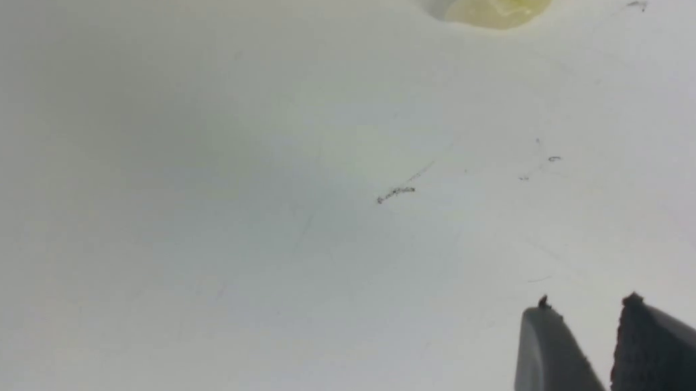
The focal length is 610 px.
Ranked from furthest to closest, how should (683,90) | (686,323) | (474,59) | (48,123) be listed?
(48,123) > (474,59) > (683,90) > (686,323)

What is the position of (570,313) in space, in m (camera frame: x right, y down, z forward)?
(0.082, 0.044, 0.223)

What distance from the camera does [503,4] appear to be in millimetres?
246

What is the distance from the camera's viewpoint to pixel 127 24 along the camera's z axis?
0.315 meters

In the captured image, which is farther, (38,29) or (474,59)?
(38,29)

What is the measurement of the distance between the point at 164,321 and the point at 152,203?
0.183ft

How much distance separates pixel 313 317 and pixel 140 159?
0.384 ft

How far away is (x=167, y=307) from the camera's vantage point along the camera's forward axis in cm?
26.9

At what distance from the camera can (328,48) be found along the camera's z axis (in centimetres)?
27.9

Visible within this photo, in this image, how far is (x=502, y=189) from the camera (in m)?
0.241

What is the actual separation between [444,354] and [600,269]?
66mm

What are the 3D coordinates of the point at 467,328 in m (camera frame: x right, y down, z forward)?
(0.046, 0.051, 0.232)

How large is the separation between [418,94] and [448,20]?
0.118ft

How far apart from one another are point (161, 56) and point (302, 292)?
141mm

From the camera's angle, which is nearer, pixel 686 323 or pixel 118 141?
pixel 686 323

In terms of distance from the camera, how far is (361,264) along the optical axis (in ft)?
0.819

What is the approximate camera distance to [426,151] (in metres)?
0.254

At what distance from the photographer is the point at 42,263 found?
0.293m

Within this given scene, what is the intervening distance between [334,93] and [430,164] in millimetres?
56

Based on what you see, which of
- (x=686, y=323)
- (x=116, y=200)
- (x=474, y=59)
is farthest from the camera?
(x=116, y=200)

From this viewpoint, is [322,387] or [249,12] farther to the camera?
[249,12]

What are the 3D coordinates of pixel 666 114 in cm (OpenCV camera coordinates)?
(12.1, -3.1, 23.2)

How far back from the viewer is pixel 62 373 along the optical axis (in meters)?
0.275
